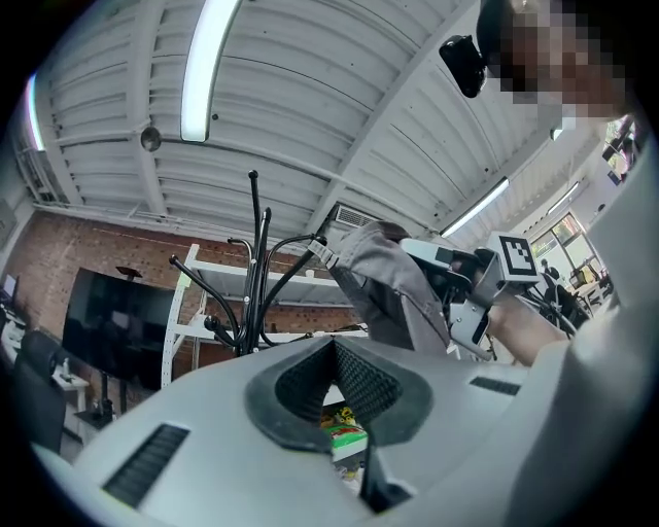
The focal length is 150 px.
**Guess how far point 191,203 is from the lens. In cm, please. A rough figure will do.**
149 cm

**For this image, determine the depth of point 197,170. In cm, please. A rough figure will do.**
119 cm

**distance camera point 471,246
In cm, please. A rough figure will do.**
313 cm

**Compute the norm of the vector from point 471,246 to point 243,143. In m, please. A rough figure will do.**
4.77 m

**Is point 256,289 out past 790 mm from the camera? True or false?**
false

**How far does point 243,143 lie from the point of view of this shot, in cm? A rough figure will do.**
97 cm

